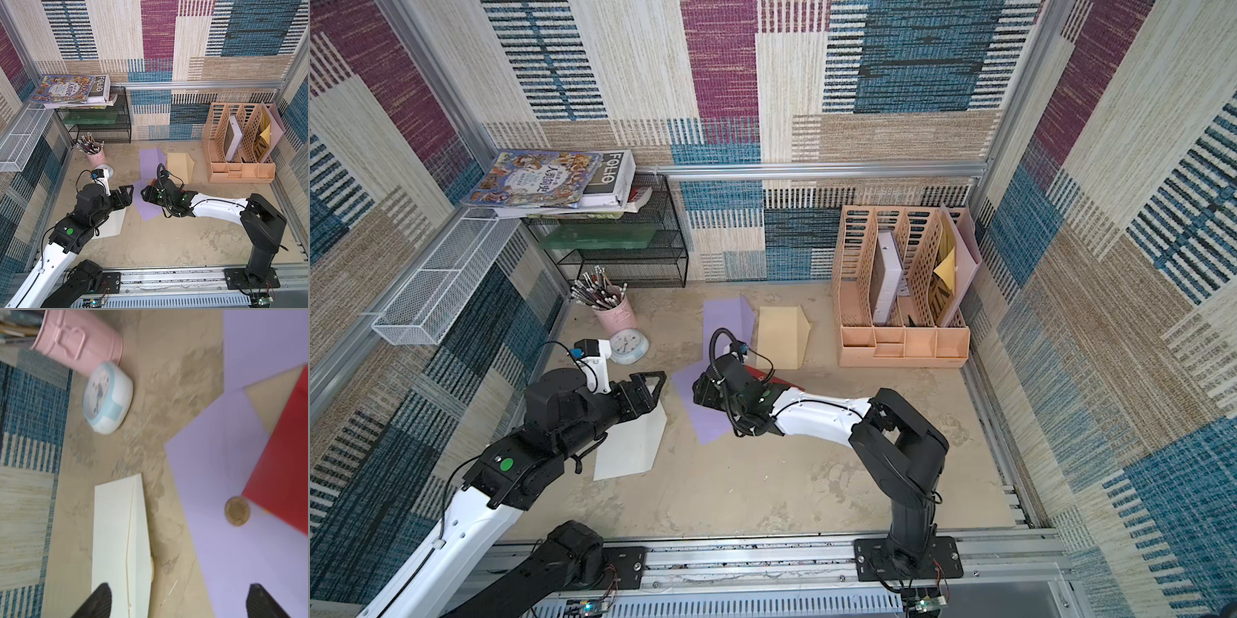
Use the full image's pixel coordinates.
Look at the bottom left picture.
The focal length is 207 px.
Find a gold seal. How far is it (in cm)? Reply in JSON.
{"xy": [237, 511], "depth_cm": 18.9}
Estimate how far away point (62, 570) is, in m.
0.408
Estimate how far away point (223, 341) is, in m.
0.222
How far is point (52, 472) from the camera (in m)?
0.525
